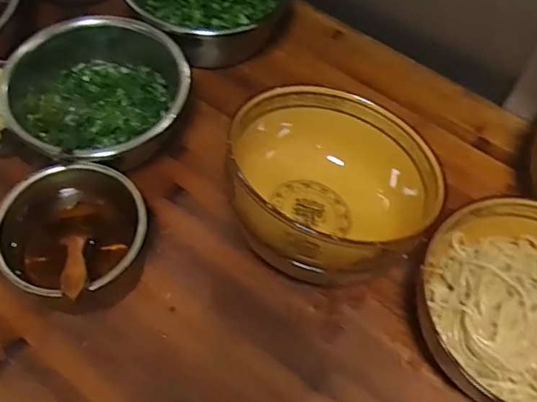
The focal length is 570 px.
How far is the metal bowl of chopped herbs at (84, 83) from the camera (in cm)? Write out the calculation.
Edge pixels: (0, 93), (189, 93)
Real size ≈ 21.1 cm
Apparent size = 189 − 0 = 189 px
Distance = focal length × real size / apparent size = 570 × 21.1 / 189 = 63.6 cm
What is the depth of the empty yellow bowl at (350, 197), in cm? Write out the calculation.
Edge pixels: (229, 185), (445, 185)
Real size ≈ 21.1 cm
Apparent size = 445 − 229 = 216 px
Distance = focal length × real size / apparent size = 570 × 21.1 / 216 = 55.7 cm
